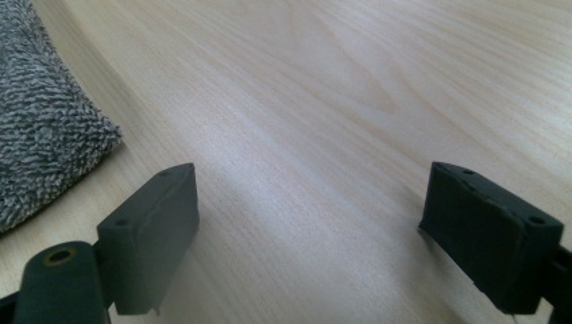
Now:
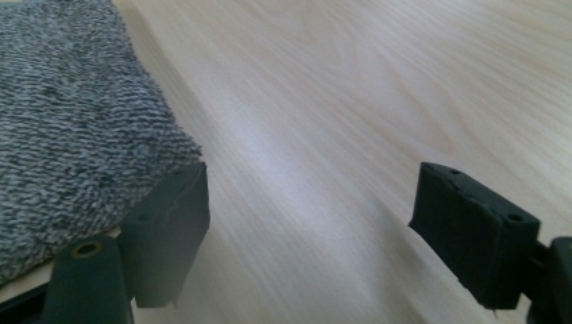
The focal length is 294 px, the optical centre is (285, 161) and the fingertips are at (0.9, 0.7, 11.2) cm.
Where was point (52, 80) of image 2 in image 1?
out of view
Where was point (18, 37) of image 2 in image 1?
out of view
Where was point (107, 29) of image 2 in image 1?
[6, 8]
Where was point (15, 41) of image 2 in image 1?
out of view
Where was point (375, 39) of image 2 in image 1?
[314, 6]
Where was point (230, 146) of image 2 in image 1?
[157, 126]
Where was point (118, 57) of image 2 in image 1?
[12, 35]
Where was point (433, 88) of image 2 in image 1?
[373, 49]
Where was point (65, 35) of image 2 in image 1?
out of view
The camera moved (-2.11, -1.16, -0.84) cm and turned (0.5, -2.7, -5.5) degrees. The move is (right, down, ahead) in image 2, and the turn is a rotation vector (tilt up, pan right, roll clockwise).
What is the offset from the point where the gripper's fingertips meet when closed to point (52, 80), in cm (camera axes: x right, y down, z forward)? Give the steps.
In image 1: out of view, so can't triangulate
Depth by eye ≈ 12.3 cm
Right of the camera = (x - centre x) · depth / focal length = (52 - 285) · 12.3 / 294 = -9.7 cm
Down from the camera = (y - centre y) · depth / focal length = (80 - 161) · 12.3 / 294 = -3.4 cm
Offset = (right, down, depth) - fingertips = (-9.7, -3.4, 12.3) - (0.9, 0.7, 11.2) = (-10.6, -4.1, 1.1) cm
Between the fingers? no
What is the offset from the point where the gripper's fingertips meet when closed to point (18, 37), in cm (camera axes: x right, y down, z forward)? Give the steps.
In image 1: out of view, so can't triangulate
Depth by eye ≈ 14.0 cm
Right of the camera = (x - centre x) · depth / focal length = (18 - 285) · 14.0 / 294 = -12.7 cm
Down from the camera = (y - centre y) · depth / focal length = (37 - 161) · 14.0 / 294 = -5.9 cm
Offset = (right, down, depth) - fingertips = (-12.7, -5.9, 14.0) - (0.9, 0.7, 11.2) = (-13.6, -6.6, 2.8) cm
Between the fingers? no
